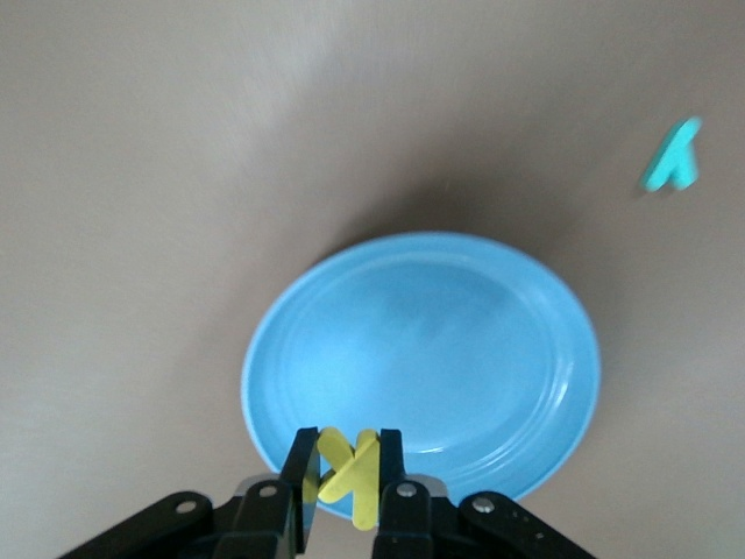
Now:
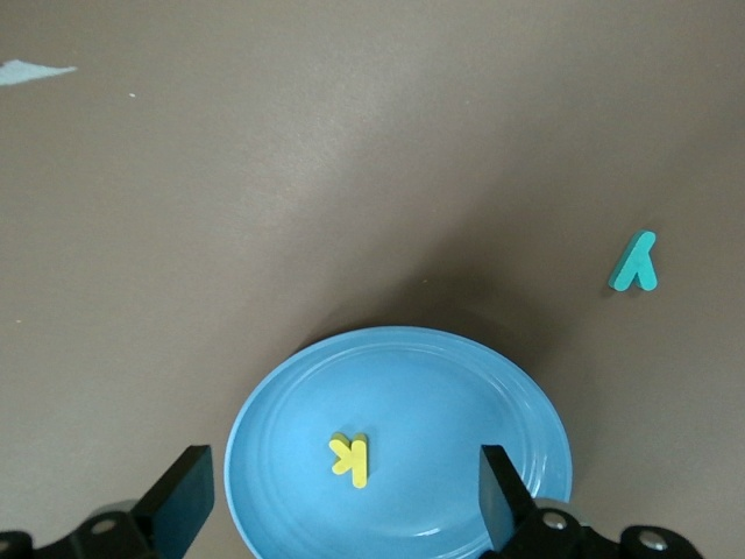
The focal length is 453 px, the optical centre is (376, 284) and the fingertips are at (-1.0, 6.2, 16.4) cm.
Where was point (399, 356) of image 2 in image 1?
[413, 269]
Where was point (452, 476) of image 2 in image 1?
[474, 389]
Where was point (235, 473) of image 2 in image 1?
[254, 400]
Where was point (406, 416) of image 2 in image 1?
[426, 332]
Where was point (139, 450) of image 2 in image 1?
[148, 382]
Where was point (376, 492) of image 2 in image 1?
[396, 408]
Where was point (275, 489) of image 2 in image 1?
[292, 413]
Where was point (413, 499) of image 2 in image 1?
[434, 414]
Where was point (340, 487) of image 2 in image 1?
[357, 404]
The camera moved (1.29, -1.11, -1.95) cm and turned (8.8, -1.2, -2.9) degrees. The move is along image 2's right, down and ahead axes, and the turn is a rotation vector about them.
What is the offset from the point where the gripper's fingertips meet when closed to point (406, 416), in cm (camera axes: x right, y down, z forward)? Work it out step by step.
Same point in image 1: (426, 332)
Lens distortion: small
Corrected for the turn = (426, 332) rotated by (-8.8, 1.2, 2.9) degrees = (433, 407)
Disparity in x = 433 − 406 = 27 px
Pixels from centre = 433 − 376 = 57 px
Depth = (focal length × move right − pixels from centre × move ahead) ÷ disparity = (453 × 1.29 − 57 × (-1.95)) ÷ 27 = (584.37 − (-111.15)) ÷ 27 = 695.52 ÷ 27 = 25.8 cm
Right of the camera = (x − centre x) × depth ÷ focal length = (406 − 376) × 25.8 ÷ 453 = 1.7 cm
Down from the camera = (y − centre y) × depth ÷ focal length = (416 − 284) × 25.8 ÷ 453 = 7.5 cm
Offset = (right, down, depth) − fingertips = (1.7, 7.5, 25.8) − (-1.0, 6.2, 16.4) = (2.7, 1.3, 9.4) cm
If I closed now, would that point be between the fingertips? no
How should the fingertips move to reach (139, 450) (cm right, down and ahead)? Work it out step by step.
Same point in image 1: (148, 382)
Lens distortion: small
Corrected for the turn = (148, 382) rotated by (-8.8, 1.2, 2.9) degrees = (143, 444)
Disparity in y = 444 − 450 = -6 px, too small to triangulate
Estimated depth ≈ 28.2 cm
Right of the camera ≈ -14.9 cm
Down from the camera ≈ 10.4 cm
Offset = (right, down, depth) − fingertips = (-14.9, 10.4, 28.2) − (-1.0, 6.2, 16.4) = (-13.9, 4.2, 11.8) cm
If I closed now, would that point be between the fingertips? no
